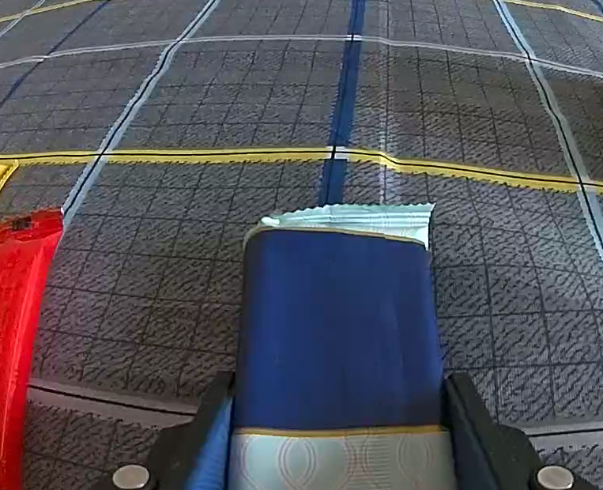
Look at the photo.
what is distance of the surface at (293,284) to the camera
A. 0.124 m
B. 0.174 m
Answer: A. 0.124 m
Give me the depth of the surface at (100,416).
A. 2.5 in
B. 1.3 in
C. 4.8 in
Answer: C. 4.8 in
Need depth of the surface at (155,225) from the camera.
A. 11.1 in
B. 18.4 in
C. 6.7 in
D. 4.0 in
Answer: C. 6.7 in
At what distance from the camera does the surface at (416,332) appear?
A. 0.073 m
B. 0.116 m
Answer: B. 0.116 m
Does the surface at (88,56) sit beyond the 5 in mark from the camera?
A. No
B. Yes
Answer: B. Yes
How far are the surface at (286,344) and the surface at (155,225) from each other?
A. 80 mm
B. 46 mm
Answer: A. 80 mm
